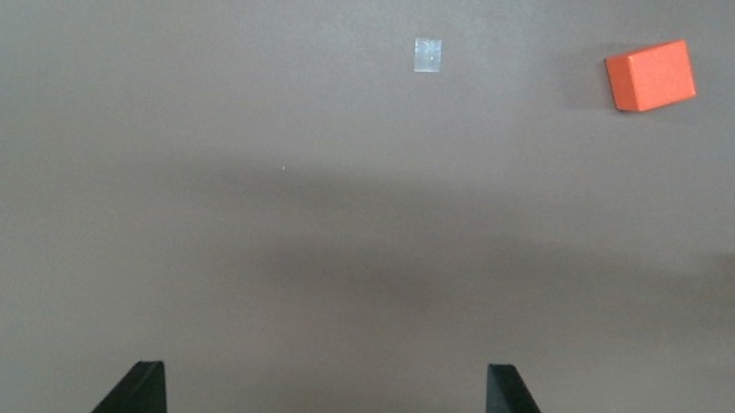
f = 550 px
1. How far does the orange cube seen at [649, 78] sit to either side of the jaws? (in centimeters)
Right by 25.1 centimeters.
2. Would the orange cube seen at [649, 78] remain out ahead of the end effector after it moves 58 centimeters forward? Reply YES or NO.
NO.
